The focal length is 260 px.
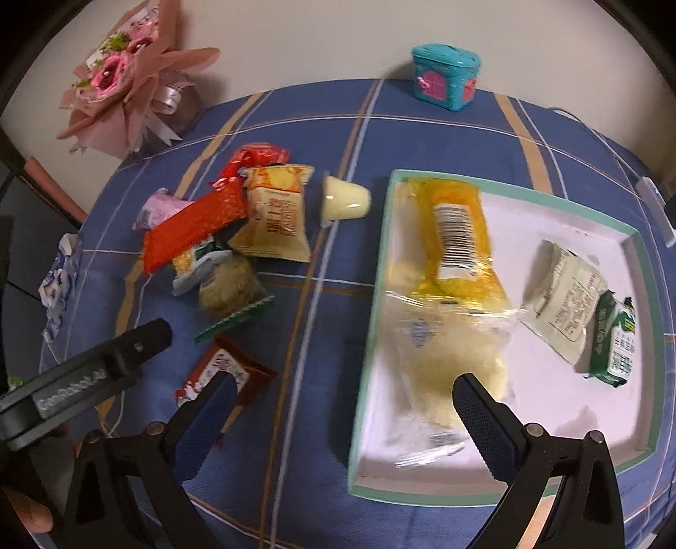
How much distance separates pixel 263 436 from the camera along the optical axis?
16.0 centimetres

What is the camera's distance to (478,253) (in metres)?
0.135

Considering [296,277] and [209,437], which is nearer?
[209,437]

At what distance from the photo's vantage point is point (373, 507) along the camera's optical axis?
13.0 centimetres

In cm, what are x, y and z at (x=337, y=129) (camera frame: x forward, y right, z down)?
(26.3, -0.6, -19.9)

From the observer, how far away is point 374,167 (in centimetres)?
23.0

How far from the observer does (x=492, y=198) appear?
0.184 metres

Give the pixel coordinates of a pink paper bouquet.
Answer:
(123, 85)

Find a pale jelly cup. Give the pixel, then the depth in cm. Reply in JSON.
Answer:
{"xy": [343, 202], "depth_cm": 19.1}

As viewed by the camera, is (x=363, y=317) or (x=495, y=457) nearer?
(x=495, y=457)

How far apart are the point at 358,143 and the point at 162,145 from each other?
43.9 centimetres

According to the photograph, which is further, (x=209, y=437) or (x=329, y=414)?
(x=329, y=414)

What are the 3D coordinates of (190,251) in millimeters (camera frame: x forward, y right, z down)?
(201, -135, -41)

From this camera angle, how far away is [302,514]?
0.134m

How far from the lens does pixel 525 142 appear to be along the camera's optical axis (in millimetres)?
217

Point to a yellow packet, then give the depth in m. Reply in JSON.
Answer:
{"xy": [460, 236], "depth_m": 0.139}

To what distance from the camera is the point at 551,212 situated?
6.80 inches

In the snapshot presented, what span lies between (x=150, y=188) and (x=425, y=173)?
0.410 m

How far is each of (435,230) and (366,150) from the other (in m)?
0.150

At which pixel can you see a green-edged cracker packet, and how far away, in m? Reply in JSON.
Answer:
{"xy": [232, 292], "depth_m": 0.173}

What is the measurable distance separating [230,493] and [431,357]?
18.0 centimetres

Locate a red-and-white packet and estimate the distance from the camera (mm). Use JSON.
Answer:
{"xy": [240, 367], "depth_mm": 158}

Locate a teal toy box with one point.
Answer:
(446, 76)
